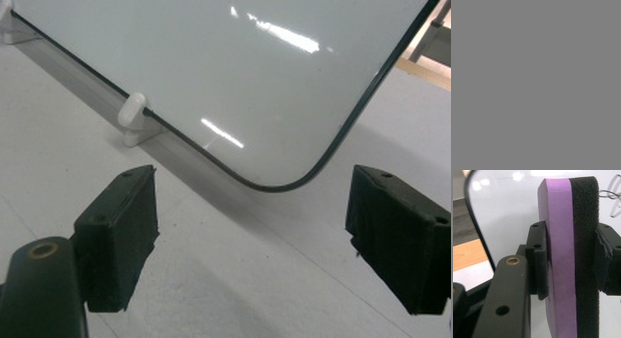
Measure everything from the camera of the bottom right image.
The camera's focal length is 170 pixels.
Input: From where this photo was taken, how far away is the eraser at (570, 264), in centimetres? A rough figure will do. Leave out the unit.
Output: 10
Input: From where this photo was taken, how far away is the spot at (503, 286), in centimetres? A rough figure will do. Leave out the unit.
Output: 6
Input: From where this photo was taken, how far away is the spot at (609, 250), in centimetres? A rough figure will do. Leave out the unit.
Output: 8
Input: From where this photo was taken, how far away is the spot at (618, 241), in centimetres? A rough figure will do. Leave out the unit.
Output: 8
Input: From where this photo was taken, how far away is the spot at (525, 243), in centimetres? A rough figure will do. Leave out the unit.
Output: 17
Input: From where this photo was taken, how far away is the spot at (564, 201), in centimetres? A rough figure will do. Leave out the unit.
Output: 9
